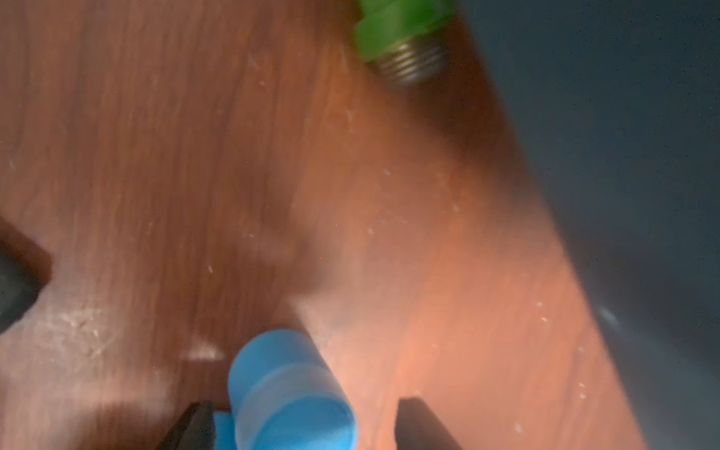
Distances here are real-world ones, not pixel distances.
Prompt: I'm wondering how far point (502, 272) is from point (165, 357). Round it.
Response: Best guess: 5 inches.

Prompt: How far would I have to move to get from point (172, 109) to the tilted blue can located at (291, 426) in a straight line? Round it.
Response: Just about 3 inches.

Prompt: Which is the closer of the two, the tilted blue can located at (291, 426) or point (330, 208)?
Response: Pretty sure it's the tilted blue can located at (291, 426).

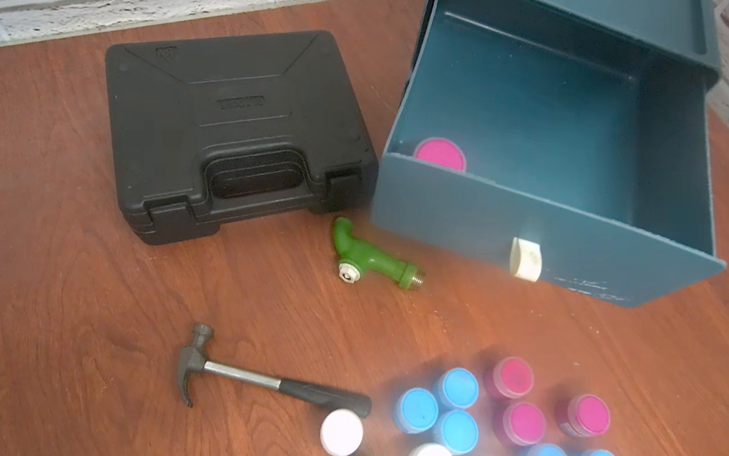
Prompt: I'm wondering how far the open drawer located at (585, 245) is from the green toy located at (373, 255). Round it.
Response: Best guess: 8 inches.

Prompt: How far would I have to move to get from point (228, 415) to the case located at (238, 130) in a straight line? Round it.
Response: Just about 10 inches.

Prompt: Which is the closer of the two, the case located at (238, 130) or point (228, 415)?
Response: Pretty sure it's point (228, 415).

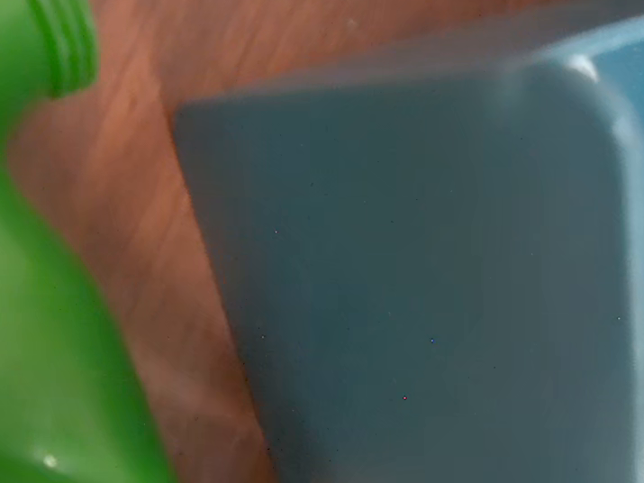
Prompt: I'm wondering how far point (153, 283) is from point (199, 432). Round it.
Response: Best guess: 1 inch.

Prompt: How far would I have to move to get from point (243, 331) to point (479, 2) in a straight line? Round it.
Response: Just about 3 inches.

